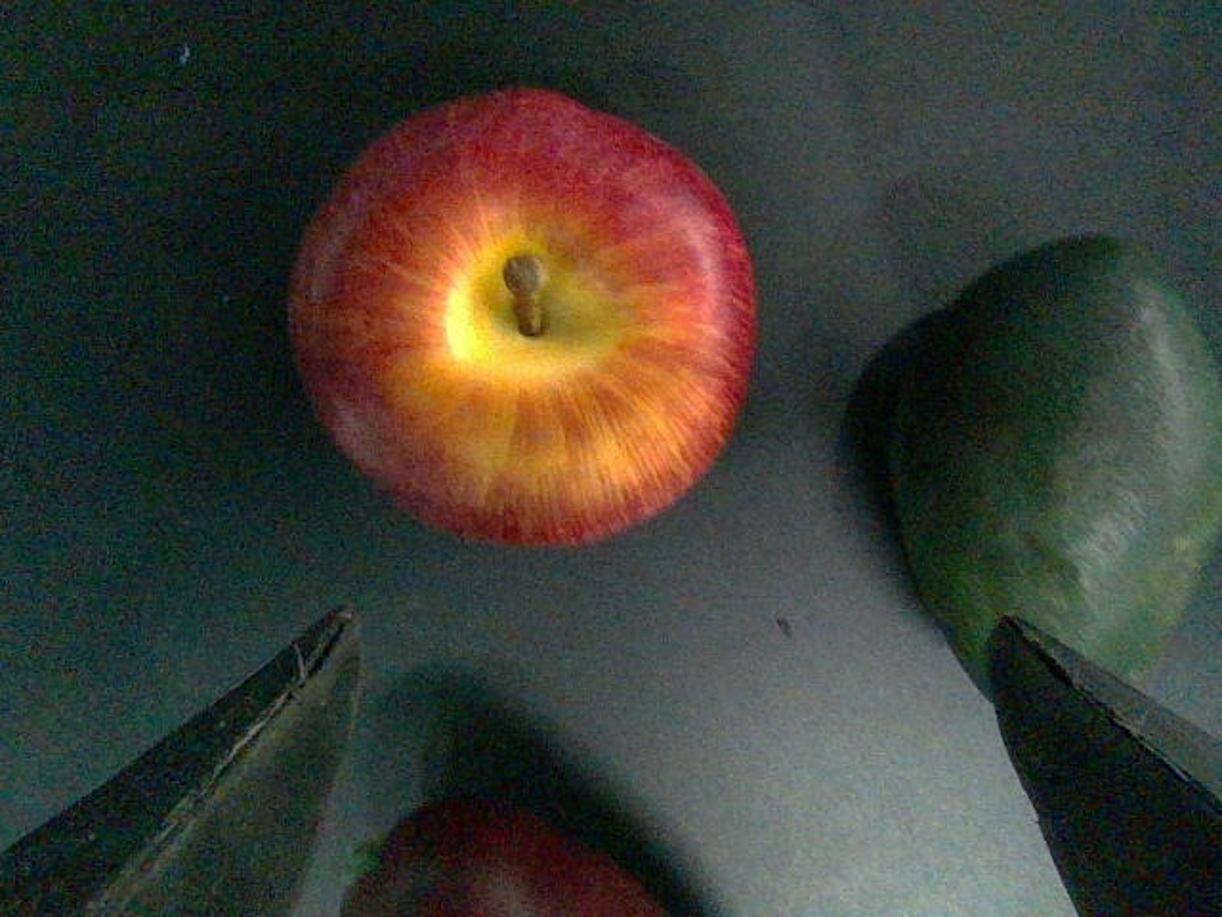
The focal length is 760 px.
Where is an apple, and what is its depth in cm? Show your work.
Pixel: (520, 316)
Endpoints: (306, 234), (740, 405)
Size in the image = √((740 - 306)² + (405 - 234)²) = 466 px
Real size ≈ 7.7 cm
Depth = focal length · real size / size in the image = 760 · 7.7 / 466 = 12.6 cm
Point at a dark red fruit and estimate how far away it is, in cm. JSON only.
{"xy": [487, 862], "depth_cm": 15.1}
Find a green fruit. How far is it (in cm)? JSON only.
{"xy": [1060, 449], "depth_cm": 13.0}
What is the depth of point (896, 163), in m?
0.177
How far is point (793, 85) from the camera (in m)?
0.177
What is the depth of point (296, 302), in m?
0.124
